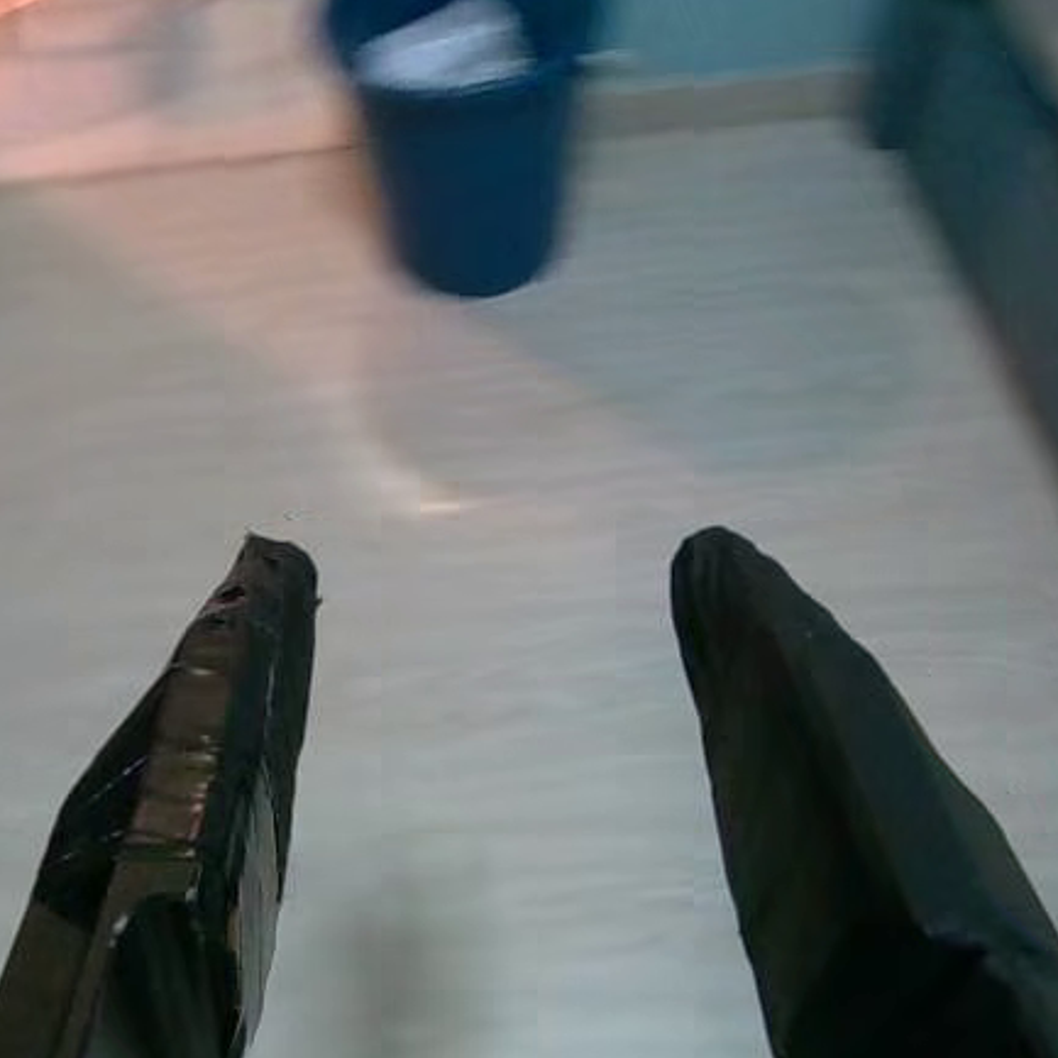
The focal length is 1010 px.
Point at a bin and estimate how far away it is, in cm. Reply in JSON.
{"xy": [465, 101], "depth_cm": 87.7}
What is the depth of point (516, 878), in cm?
77.6
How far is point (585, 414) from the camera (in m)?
0.995
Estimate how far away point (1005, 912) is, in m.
0.061
